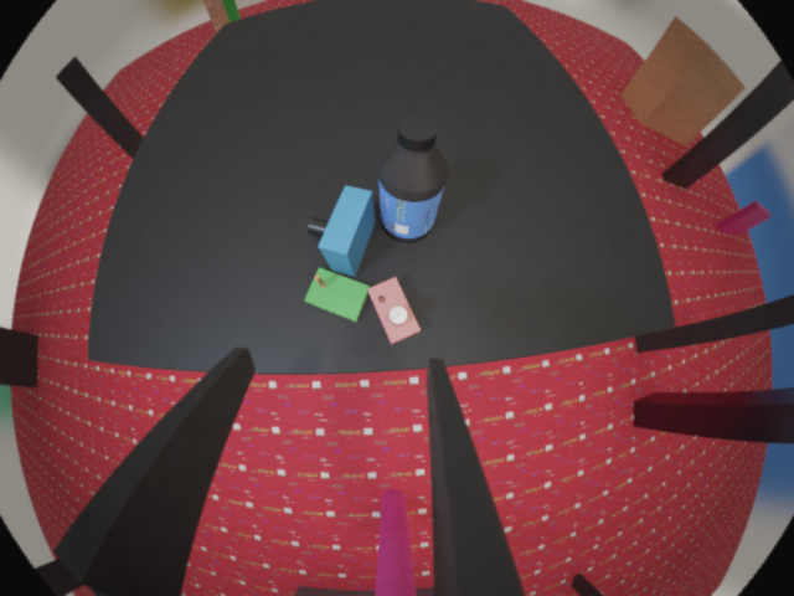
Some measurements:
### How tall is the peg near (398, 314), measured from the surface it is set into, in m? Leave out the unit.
0.025

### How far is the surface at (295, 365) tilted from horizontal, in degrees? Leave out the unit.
0

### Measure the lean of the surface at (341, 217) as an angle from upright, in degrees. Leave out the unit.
90

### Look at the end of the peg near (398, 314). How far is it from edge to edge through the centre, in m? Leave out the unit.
0.016

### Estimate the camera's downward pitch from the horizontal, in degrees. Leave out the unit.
77

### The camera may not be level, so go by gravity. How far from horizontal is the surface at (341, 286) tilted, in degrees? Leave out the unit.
0

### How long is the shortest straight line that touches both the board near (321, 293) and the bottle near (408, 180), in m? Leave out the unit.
0.065

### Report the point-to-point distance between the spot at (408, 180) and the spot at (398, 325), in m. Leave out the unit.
0.136

